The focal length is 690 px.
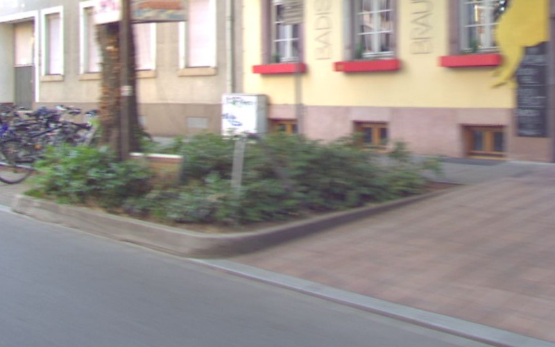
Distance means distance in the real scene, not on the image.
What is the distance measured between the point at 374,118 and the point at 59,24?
12.9m

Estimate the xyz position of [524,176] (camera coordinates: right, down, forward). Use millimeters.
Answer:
(3516, 57, 9652)

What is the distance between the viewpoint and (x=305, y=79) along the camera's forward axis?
14318mm

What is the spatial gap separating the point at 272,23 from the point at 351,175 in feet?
26.1

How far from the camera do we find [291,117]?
14679mm

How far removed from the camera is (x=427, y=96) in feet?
40.0

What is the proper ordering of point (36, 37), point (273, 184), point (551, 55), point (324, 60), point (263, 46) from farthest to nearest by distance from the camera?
1. point (36, 37)
2. point (263, 46)
3. point (324, 60)
4. point (551, 55)
5. point (273, 184)

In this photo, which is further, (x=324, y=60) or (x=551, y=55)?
(x=324, y=60)

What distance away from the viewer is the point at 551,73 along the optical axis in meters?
10.5

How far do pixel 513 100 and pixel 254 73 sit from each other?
19.9 feet

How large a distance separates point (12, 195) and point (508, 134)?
7.76 meters

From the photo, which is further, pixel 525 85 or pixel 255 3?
pixel 255 3

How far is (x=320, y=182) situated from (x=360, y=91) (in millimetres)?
5870

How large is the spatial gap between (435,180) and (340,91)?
4354mm

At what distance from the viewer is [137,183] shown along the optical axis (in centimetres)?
800

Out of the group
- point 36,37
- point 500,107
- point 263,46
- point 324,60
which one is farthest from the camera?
point 36,37

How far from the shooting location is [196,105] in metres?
17.0

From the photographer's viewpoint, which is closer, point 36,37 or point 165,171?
point 165,171

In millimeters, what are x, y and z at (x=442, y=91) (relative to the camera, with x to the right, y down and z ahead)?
(2910, -1377, 11940)

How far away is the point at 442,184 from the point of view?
31.0ft

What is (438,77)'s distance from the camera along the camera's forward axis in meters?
12.0

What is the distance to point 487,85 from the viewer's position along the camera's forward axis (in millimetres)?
11280

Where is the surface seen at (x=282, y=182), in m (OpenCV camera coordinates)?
(0.06, 0.09, 8.33)
